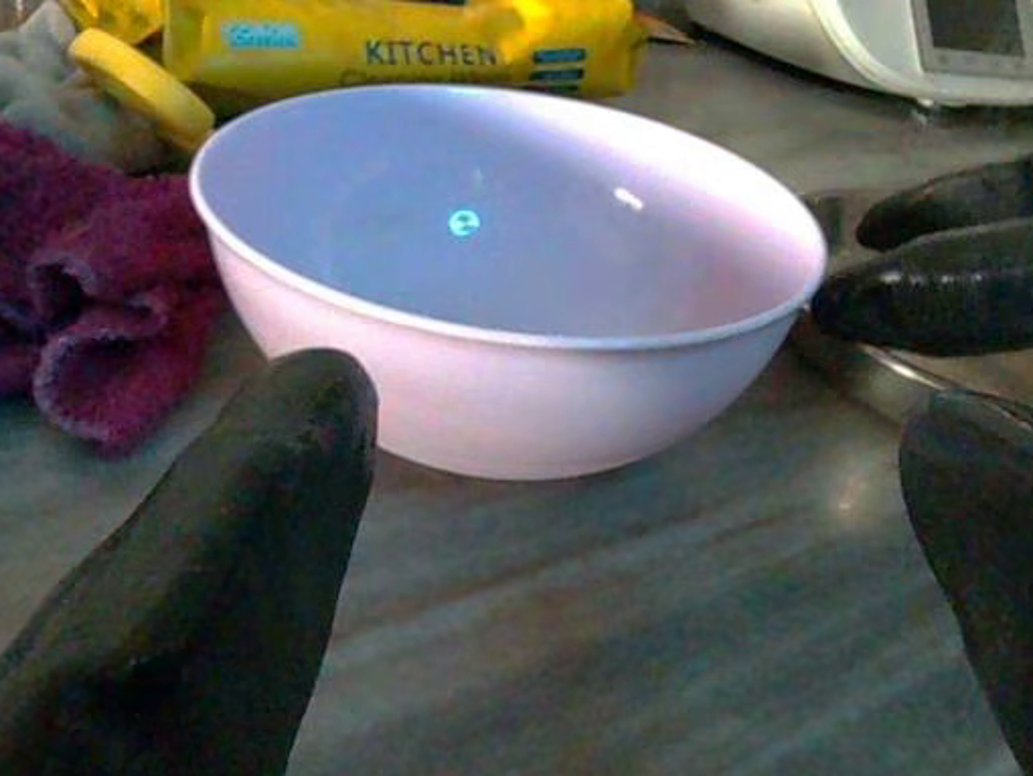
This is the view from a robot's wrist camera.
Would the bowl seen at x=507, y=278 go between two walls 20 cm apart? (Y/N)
Y
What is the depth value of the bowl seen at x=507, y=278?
Roughly 23.8 cm
